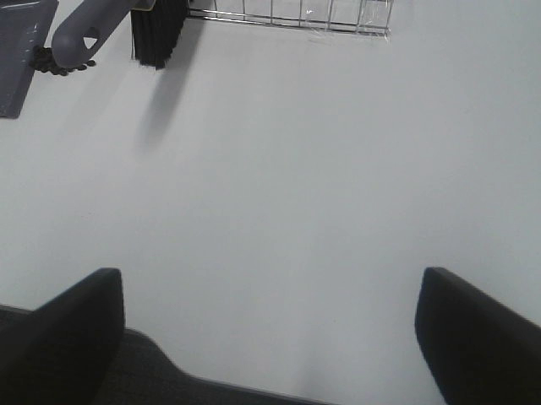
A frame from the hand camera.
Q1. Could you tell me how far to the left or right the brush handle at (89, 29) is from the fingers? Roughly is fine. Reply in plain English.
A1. Estimate: 140 millimetres to the left.

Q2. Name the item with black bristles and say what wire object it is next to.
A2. The brush is next to a wire rack or basket at the top of the view.

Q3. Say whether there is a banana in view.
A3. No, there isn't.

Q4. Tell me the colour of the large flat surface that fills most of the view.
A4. The surface is white or very pale grey.

